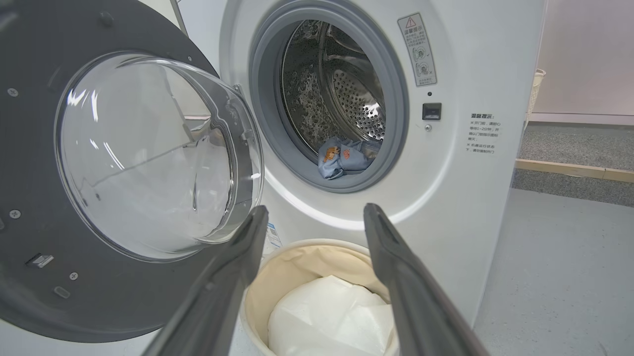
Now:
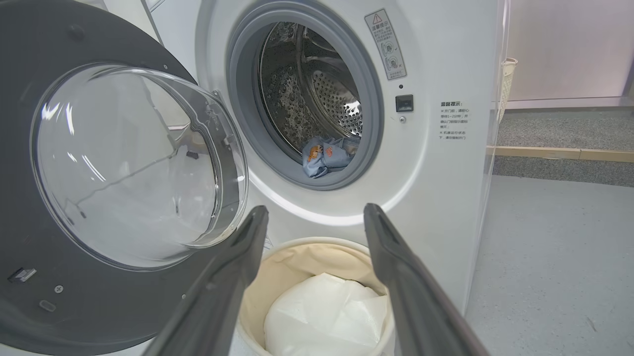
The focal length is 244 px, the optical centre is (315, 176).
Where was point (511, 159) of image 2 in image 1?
[531, 173]
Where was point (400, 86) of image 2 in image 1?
[429, 93]
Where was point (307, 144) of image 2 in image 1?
[324, 144]
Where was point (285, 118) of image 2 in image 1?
[302, 116]
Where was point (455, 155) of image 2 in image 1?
[481, 169]
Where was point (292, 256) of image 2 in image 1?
[301, 256]
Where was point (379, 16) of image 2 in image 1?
[413, 20]
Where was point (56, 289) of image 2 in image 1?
[71, 276]
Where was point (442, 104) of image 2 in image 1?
[472, 115]
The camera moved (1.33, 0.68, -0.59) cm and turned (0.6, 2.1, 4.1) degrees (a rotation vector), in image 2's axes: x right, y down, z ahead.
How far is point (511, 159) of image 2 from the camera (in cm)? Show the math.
Same point in image 1: (531, 173)
Lens distortion: small
Corrected for the turn = (531, 173) rotated by (-0.6, -2.1, -4.1) degrees = (515, 161)
Shift in x = 515 - 511 = 4 px, too small to triangulate
Estimated depth ≈ 82.8 cm
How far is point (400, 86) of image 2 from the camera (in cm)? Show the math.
Same point in image 1: (429, 93)
Lens distortion: small
Corrected for the turn = (429, 93) rotated by (-0.6, -2.1, -4.1) degrees = (412, 90)
Shift in x = 412 - 400 = 12 px
Pixels from centre = 412 - 315 = 97 px
Depth = (focal length · move right - pixels from centre · move ahead) / shift = (244 · 1.33 - 97 · (-0.59)) / 12 = (324.52 - (-57.23)) / 12 = 381.75 / 12 = 31.8 cm
